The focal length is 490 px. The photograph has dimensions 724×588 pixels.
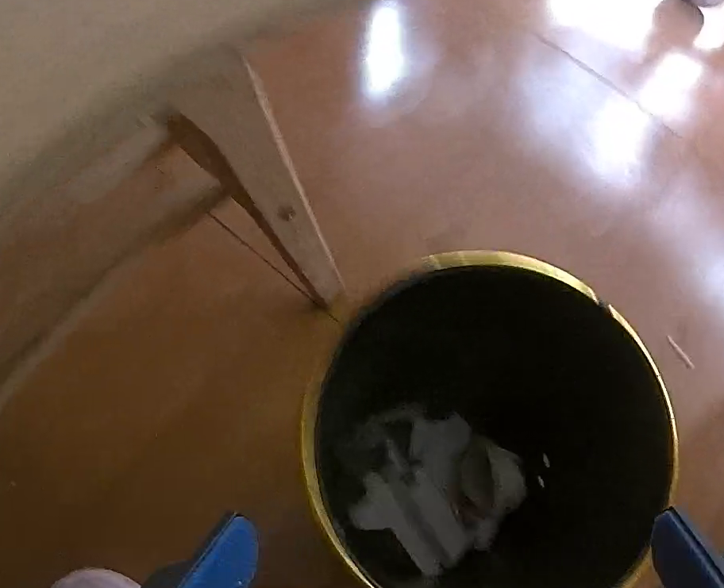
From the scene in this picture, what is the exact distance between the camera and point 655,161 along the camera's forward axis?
82.2 cm

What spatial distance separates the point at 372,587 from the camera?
0.220 metres

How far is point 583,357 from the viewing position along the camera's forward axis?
1.180 feet

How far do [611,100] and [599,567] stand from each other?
0.946 m

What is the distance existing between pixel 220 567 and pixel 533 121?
0.882m

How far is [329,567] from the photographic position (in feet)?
1.529

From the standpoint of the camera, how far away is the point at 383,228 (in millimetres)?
662

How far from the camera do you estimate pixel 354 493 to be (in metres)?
0.453

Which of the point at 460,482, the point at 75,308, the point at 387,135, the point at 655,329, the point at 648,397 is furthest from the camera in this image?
the point at 387,135

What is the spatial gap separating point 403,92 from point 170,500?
0.713 metres

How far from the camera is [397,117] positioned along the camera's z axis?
0.769 metres

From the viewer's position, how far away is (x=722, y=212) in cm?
79.4

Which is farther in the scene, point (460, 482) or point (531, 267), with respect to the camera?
point (460, 482)

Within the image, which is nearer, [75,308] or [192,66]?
[192,66]

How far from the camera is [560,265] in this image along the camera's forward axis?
668 millimetres

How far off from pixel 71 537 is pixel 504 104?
94.0 centimetres

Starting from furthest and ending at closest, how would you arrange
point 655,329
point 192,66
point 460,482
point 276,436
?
point 655,329 > point 276,436 > point 460,482 > point 192,66

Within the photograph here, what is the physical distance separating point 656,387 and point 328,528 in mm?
245

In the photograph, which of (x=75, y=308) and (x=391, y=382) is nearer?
(x=75, y=308)

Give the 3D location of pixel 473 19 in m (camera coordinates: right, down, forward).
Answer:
(0.218, -0.633, 0.965)

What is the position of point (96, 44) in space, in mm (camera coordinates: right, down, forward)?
(-88, -83, 126)

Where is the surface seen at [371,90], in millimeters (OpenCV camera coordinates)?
(4, -354, 796)

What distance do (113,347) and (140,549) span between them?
243mm
